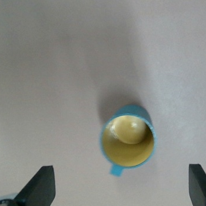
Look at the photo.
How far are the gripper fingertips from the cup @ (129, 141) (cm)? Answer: 25.2 cm
